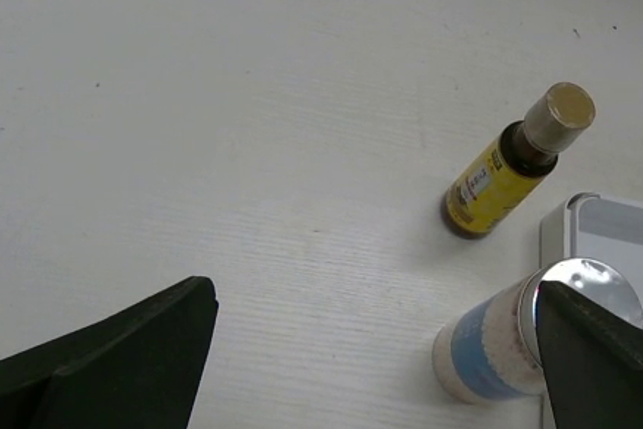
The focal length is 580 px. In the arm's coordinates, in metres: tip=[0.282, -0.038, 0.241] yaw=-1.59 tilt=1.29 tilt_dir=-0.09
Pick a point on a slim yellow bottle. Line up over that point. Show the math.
Slim yellow bottle: pixel (518, 159)
Going straight down, the gripper lands at: (287, 394)
Offset right in the image ~ 0.109 m
Offset up in the image ~ 0.119 m
Image right, in the arm's axes = (cos(yaw), sin(yaw)) = (cos(-1.59), sin(-1.59)) = (-0.019, -1.000)
Image up, in the arm's axes = (-sin(yaw), cos(yaw)) = (1.000, -0.019)
Move = offset right * image right + offset up * image up = 0.109 * (-0.019, -1.000) + 0.119 * (1.000, -0.019) = (0.117, -0.111) m
Goal = tip + move = (0.282, -0.038) + (0.117, -0.111) = (0.399, -0.149) m
Length of the move = sqrt(0.117**2 + (-0.111)**2) = 0.161 m
Lined up to begin with (within 0.02 m)? 0.161 >= 0.02, so no
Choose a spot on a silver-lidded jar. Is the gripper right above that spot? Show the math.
Silver-lidded jar: pixel (486, 353)
Going straight down, the gripper lands at: (287, 394)
Offset right in the image ~ 0.092 m
Offset up in the image ~ 0.014 m
Image right, in the arm's axes = (cos(yaw), sin(yaw)) = (cos(-1.59), sin(-1.59)) = (-0.019, -1.000)
Image up, in the arm's axes = (-sin(yaw), cos(yaw)) = (1.000, -0.019)
Move = offset right * image right + offset up * image up = 0.092 * (-0.019, -1.000) + 0.014 * (1.000, -0.019) = (0.012, -0.092) m
Goal = tip + move = (0.282, -0.038) + (0.012, -0.092) = (0.294, -0.130) m
Length of the move = sqrt(0.012**2 + (-0.092)**2) = 0.093 m
Lined up (within 0.02 m)? 0.093 >= 0.02, so no
